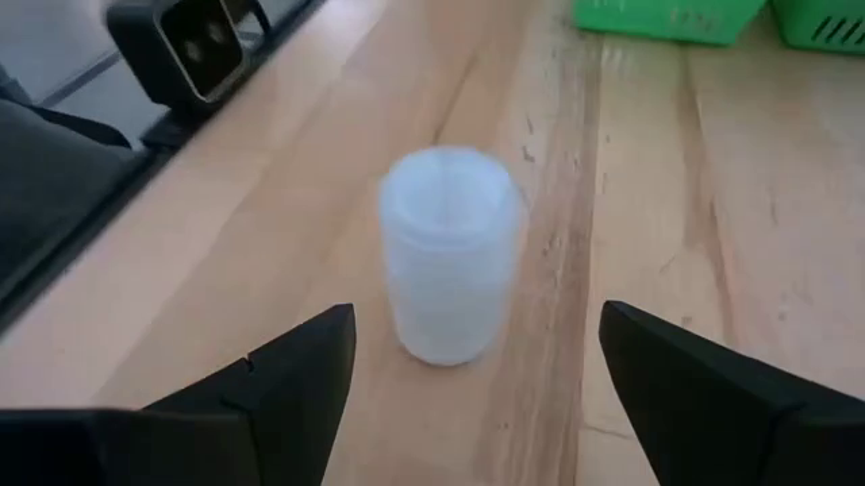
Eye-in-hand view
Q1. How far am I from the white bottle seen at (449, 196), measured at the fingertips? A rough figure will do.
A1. About 3 cm.

